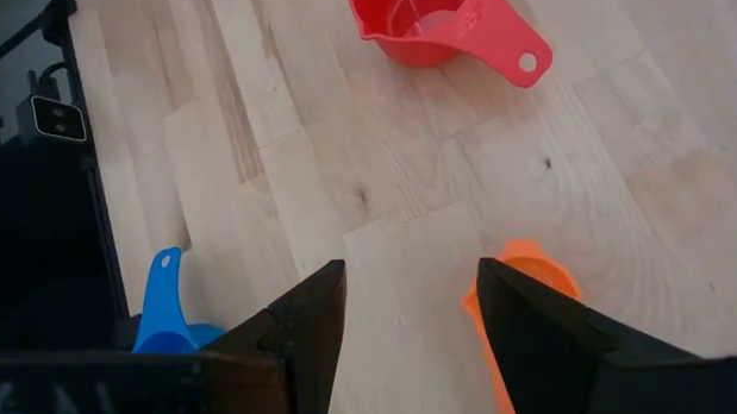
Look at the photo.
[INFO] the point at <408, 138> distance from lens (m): 0.28
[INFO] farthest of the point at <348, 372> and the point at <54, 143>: point at <54, 143>
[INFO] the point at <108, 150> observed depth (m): 0.39
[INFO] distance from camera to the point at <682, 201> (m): 0.22
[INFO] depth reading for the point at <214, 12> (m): 0.36
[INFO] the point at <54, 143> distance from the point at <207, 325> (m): 0.24
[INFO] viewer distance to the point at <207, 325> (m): 0.32
